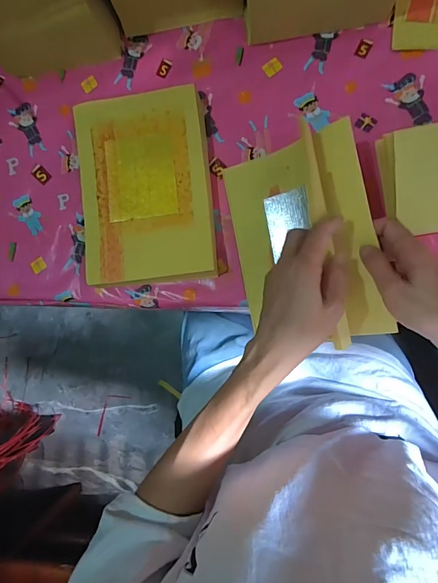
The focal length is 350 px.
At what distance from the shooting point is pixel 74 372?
1.259 m

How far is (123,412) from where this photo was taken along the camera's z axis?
1234 millimetres

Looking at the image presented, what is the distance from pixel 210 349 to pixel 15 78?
49.7cm

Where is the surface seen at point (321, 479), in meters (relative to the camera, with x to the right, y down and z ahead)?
(0.079, 0.146, 0.270)

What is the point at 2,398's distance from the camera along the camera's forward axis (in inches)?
50.52

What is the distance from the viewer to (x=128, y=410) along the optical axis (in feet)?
4.052

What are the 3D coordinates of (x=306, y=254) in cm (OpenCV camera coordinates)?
(7.7, -3.3, 30.7)

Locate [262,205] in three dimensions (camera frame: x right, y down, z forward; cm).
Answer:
(5.2, -10.4, 42.2)

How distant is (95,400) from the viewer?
4.090 ft

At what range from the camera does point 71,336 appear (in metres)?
1.264

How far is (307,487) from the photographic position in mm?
262

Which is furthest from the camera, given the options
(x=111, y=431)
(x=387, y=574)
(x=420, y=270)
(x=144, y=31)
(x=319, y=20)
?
(x=111, y=431)

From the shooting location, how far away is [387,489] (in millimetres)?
250

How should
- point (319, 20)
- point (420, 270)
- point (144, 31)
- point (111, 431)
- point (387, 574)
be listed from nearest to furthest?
point (387, 574)
point (420, 270)
point (319, 20)
point (144, 31)
point (111, 431)

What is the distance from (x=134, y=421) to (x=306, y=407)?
0.927 metres

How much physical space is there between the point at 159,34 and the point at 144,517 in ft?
1.842

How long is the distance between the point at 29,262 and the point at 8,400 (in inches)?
41.48

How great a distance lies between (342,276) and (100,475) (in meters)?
1.254

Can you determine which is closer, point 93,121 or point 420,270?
point 420,270

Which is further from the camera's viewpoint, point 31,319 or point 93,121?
point 31,319

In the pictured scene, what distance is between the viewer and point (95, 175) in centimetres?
44.2

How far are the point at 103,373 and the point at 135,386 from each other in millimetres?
123

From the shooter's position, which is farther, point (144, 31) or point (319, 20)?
point (144, 31)
